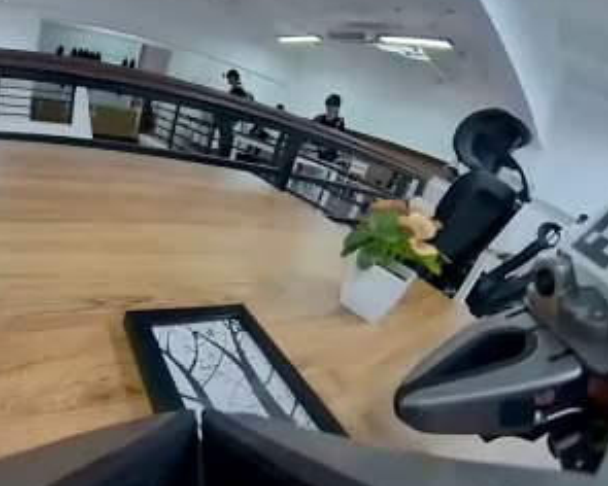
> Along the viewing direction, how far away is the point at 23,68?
Approximately 20.2 inches.
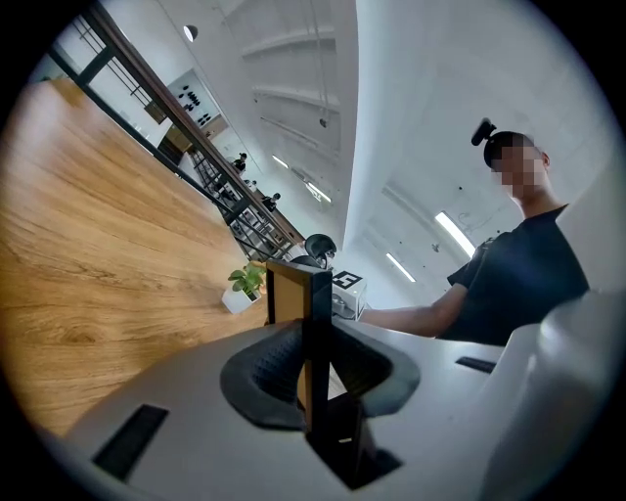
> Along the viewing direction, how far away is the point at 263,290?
Approximately 12.5 inches.
